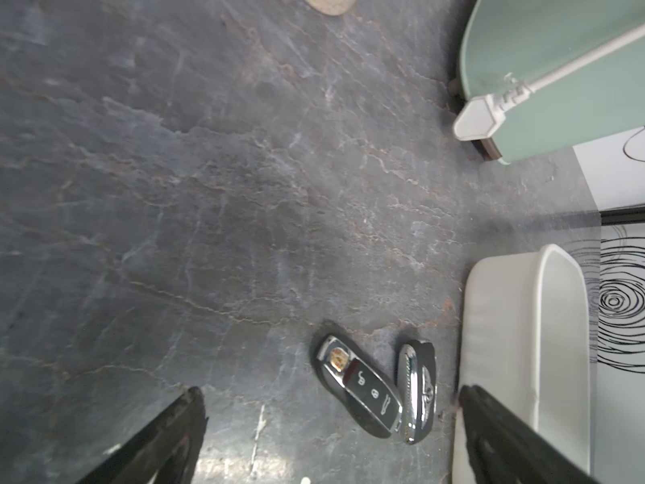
Width of the car key located at (365, 390) please.
27 millimeters
Can you tell how far the car key located at (365, 390) is from the camera?
157 millimeters
